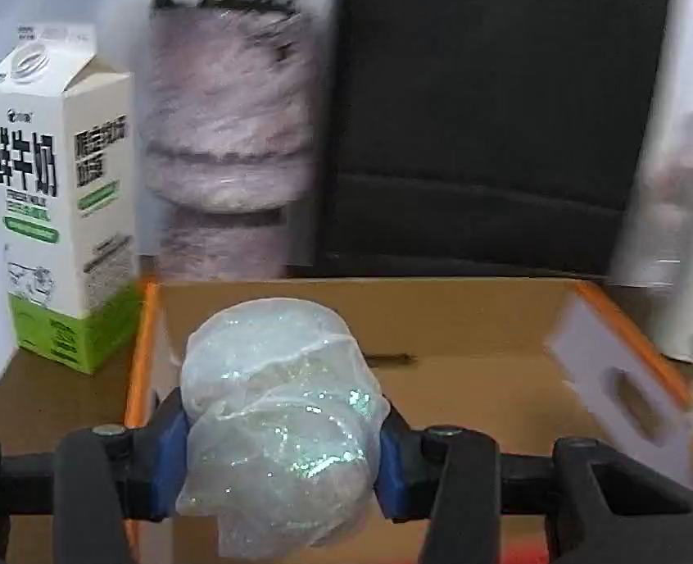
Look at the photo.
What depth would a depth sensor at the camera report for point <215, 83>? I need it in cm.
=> 39 cm.
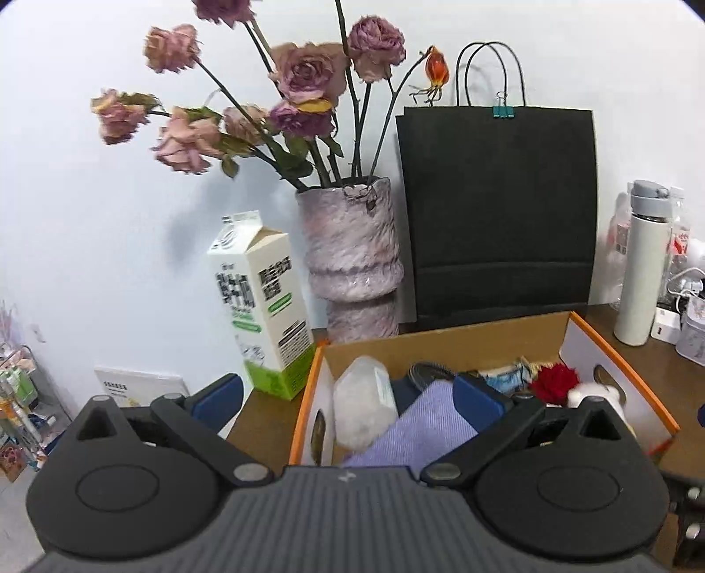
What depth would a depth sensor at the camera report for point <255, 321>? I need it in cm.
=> 36 cm.
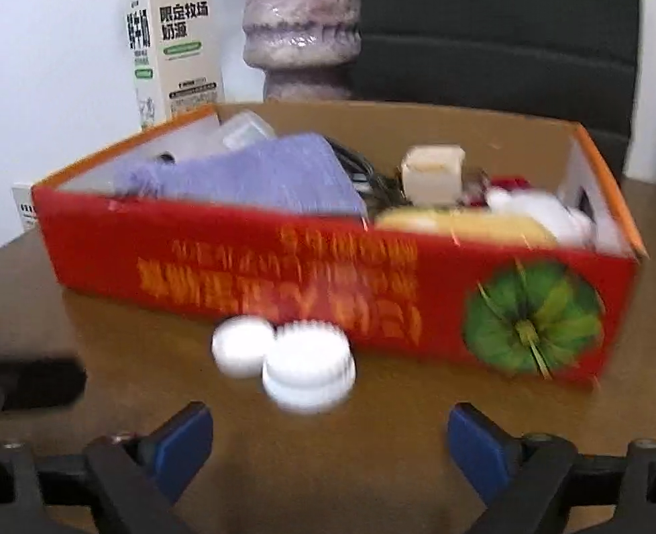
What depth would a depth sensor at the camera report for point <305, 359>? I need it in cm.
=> 20 cm.
